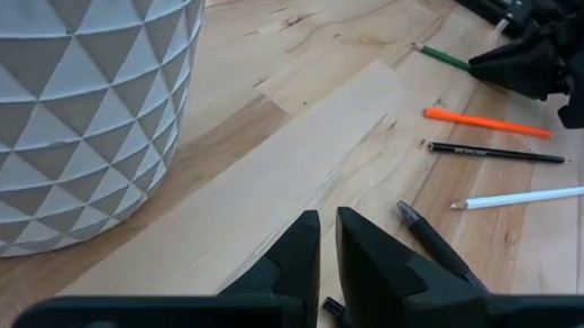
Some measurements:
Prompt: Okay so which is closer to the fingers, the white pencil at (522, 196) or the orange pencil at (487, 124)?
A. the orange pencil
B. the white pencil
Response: B

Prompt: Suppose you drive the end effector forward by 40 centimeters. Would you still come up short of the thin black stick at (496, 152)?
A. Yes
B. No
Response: B

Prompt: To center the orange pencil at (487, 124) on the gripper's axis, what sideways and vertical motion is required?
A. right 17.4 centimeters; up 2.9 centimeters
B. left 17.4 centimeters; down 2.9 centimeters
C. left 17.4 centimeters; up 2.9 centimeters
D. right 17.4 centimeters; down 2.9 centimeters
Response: D

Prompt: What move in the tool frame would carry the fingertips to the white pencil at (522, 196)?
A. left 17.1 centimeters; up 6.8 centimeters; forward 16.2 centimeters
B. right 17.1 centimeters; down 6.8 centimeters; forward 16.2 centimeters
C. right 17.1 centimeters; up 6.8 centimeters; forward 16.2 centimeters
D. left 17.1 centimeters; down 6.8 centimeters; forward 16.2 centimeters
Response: B

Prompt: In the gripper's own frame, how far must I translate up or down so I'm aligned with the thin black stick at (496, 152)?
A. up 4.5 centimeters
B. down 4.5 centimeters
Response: B

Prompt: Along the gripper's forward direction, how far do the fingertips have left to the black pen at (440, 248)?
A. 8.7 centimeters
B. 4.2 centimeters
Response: A

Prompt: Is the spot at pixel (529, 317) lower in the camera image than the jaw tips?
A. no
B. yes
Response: B

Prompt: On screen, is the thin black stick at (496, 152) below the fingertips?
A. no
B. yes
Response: A

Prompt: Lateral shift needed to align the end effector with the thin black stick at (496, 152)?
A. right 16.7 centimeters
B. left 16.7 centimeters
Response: A

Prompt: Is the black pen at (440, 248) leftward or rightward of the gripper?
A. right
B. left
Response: A

